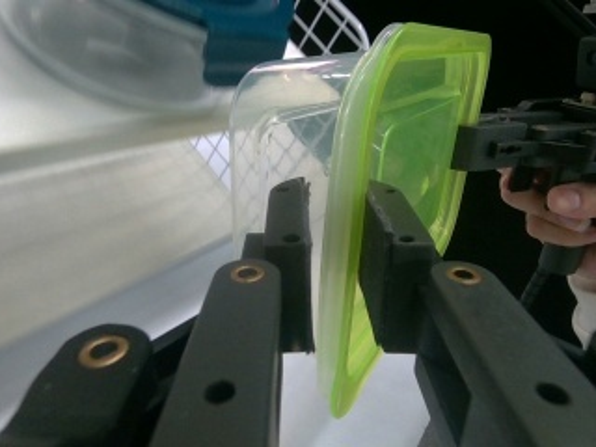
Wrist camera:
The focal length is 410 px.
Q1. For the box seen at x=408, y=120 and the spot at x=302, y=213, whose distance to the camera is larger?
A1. The box seen at x=408, y=120.

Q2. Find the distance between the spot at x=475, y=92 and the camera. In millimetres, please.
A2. About 197 mm.

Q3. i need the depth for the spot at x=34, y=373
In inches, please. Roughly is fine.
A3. About 11 in.

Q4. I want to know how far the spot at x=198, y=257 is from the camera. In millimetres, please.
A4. About 423 mm.

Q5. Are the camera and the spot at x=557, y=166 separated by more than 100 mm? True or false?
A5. True.

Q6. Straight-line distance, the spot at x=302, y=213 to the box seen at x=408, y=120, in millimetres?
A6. About 104 mm.

